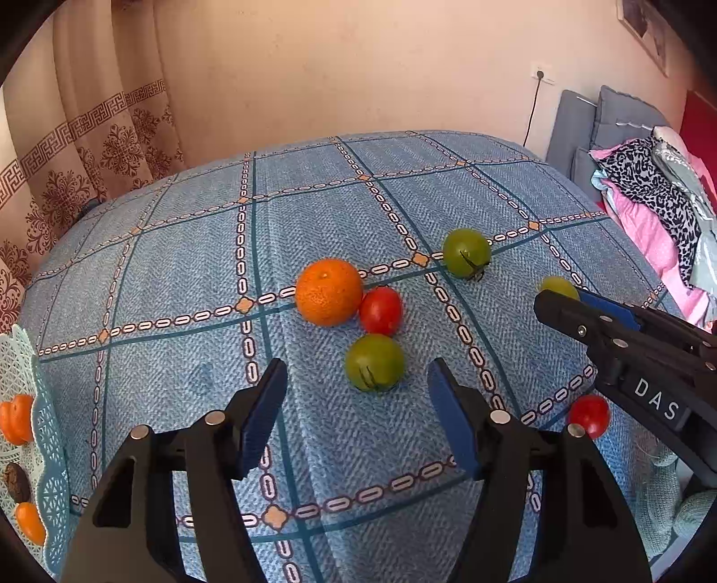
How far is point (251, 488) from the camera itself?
4.01 inches

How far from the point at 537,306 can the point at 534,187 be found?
210 millimetres

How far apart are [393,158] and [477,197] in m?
0.120

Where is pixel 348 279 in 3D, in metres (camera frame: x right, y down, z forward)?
(-0.003, -0.008, 0.148)

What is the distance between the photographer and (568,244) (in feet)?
0.655

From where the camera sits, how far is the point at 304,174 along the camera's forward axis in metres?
0.282

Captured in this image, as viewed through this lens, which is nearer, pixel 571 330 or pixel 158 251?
pixel 571 330

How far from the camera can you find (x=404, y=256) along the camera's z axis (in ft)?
0.638

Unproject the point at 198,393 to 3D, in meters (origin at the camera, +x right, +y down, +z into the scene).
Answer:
(-0.089, 0.057, 0.132)

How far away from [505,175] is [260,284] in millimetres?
292

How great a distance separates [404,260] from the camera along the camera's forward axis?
0.632ft

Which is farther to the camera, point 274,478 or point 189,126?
point 189,126

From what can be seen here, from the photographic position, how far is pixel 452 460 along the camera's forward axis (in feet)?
0.368

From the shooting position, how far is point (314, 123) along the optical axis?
0.839 meters

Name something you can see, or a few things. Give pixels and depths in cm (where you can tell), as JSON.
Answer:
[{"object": "basket", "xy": [45, 449]}, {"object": "green tomato", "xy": [374, 363], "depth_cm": 12.3}]

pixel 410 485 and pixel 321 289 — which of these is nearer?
pixel 410 485

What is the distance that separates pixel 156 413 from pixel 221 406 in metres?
0.045

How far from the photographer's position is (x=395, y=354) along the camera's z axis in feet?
0.415
